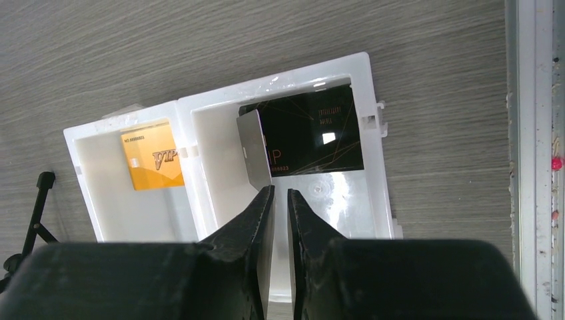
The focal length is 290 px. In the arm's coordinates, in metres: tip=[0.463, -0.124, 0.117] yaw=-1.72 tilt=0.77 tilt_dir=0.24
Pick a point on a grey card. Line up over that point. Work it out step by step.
Grey card: at (252, 151)
Spot straight below the gripper: (308, 170)
Gap right in the picture ~ -0.045 m
Gap up in the picture ~ 0.011 m
Picture right, in the arm's axes = (cos(yaw), sin(yaw)) = (cos(-1.72), sin(-1.72)) = (-0.149, -0.989)
Picture up, in the arm's axes = (-sin(yaw), cos(yaw)) = (0.989, -0.149)
Move = gap right * picture right + gap up * picture up = -0.045 * (-0.149, -0.989) + 0.011 * (0.989, -0.149) = (0.018, 0.043) m
New position = tip + move = (0.463, -0.124) + (0.018, 0.043) = (0.481, -0.081) m
Length of the move = sqrt(0.018**2 + 0.043**2) = 0.047 m
Lined up to begin with (within 0.02 m)? 0.047 >= 0.02, so no
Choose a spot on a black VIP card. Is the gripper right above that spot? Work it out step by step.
Black VIP card: at (312, 137)
Spot straight below the gripper: (308, 170)
Gap right in the picture ~ 0.003 m
Gap up in the picture ~ 0.024 m
Picture right, in the arm's axes = (cos(yaw), sin(yaw)) = (cos(-1.72), sin(-1.72)) = (-0.149, -0.989)
Picture up, in the arm's axes = (-sin(yaw), cos(yaw)) = (0.989, -0.149)
Move = gap right * picture right + gap up * picture up = 0.003 * (-0.149, -0.989) + 0.024 * (0.989, -0.149) = (0.023, -0.007) m
New position = tip + move = (0.463, -0.124) + (0.023, -0.007) = (0.486, -0.131) m
Length of the move = sqrt(0.023**2 + (-0.007)**2) = 0.024 m
Lined up (within 0.02 m)? 0.024 >= 0.02, so no
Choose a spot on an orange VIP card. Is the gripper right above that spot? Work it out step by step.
Orange VIP card: at (151, 157)
Spot straight below the gripper: (308, 170)
Gap right in the picture ~ -0.147 m
Gap up in the picture ~ -0.001 m
Picture right, in the arm's axes = (cos(yaw), sin(yaw)) = (cos(-1.72), sin(-1.72)) = (-0.149, -0.989)
Picture up, in the arm's axes = (-sin(yaw), cos(yaw)) = (0.989, -0.149)
Move = gap right * picture right + gap up * picture up = -0.147 * (-0.149, -0.989) + (-0.001) * (0.989, -0.149) = (0.021, 0.146) m
New position = tip + move = (0.463, -0.124) + (0.021, 0.146) = (0.484, 0.022) m
Length of the move = sqrt(0.021**2 + 0.146**2) = 0.148 m
Lined up (within 0.02 m)? 0.148 >= 0.02, so no
